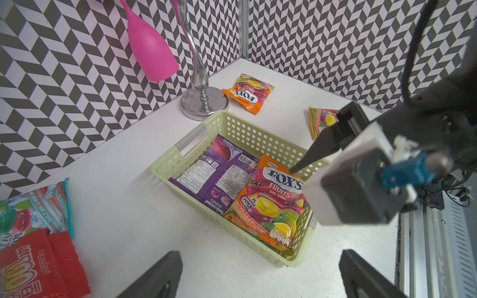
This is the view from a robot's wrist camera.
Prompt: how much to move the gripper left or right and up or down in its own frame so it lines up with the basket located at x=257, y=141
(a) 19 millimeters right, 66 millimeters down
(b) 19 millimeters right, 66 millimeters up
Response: a

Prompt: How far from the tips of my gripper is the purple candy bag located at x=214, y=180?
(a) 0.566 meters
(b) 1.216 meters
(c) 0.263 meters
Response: c

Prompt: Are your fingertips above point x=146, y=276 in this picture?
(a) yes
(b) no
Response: a

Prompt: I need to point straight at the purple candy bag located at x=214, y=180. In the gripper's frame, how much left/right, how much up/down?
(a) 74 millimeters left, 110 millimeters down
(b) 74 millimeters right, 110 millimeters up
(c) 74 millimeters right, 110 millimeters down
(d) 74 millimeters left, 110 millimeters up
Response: a

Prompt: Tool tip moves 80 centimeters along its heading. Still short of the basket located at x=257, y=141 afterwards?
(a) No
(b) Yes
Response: a

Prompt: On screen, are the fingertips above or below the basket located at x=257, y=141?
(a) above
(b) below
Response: b

